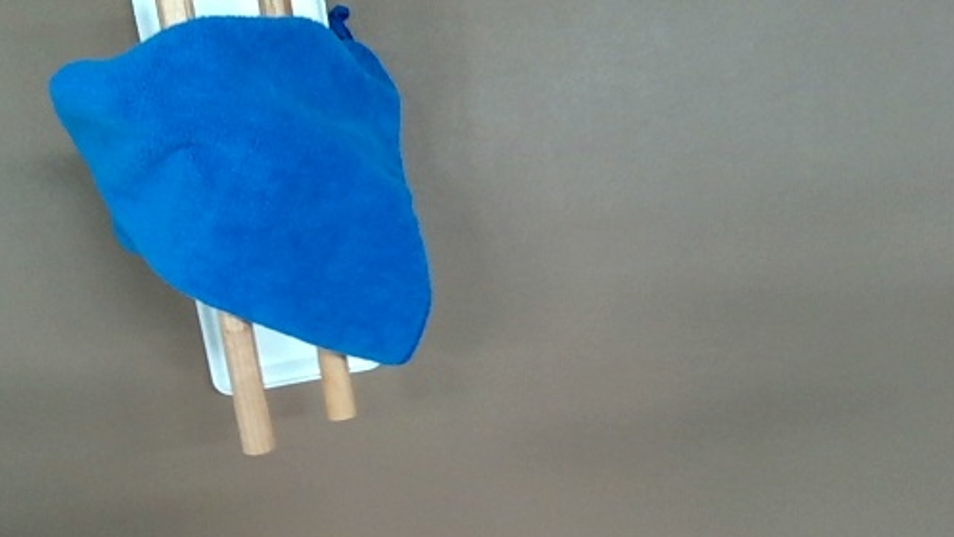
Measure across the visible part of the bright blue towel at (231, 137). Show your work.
True size ~ 12.4 cm
Edges: (211, 18), (264, 325)
Size in the image = sqrt((264 - 211)**2 + (325 - 18)**2) = 312 px
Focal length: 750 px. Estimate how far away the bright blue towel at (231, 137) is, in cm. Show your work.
Depth = focal length * true size / size in the image = 750 * 12.4 / 312 = 29.8 cm
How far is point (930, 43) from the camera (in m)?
0.479
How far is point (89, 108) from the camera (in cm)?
29.1
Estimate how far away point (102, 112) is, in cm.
29.0
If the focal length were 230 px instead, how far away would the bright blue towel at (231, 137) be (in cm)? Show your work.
Depth = focal length * true size / size in the image = 230 * 12.4 / 312 = 9.1 cm
